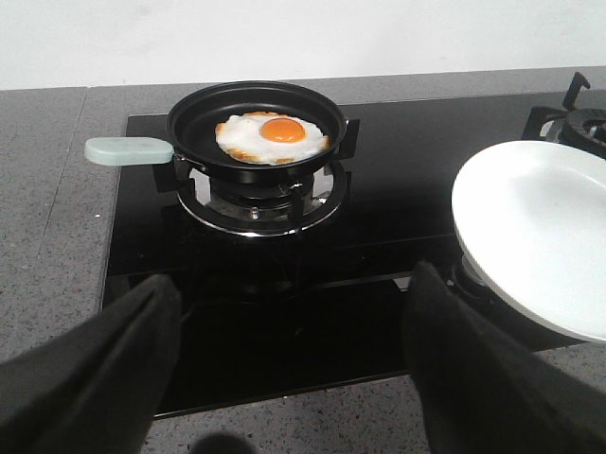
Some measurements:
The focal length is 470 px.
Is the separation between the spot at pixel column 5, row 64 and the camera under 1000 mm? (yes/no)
Yes
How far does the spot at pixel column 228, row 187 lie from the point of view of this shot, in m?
Maybe 0.452 m.
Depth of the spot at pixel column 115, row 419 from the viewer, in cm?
The spot at pixel column 115, row 419 sits about 8.4 cm away.
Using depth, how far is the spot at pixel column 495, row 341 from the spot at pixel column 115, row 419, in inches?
Close to 2.7 in.
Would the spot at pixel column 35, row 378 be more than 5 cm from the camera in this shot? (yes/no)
Yes
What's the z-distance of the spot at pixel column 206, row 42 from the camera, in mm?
Somewhere near 665 mm.
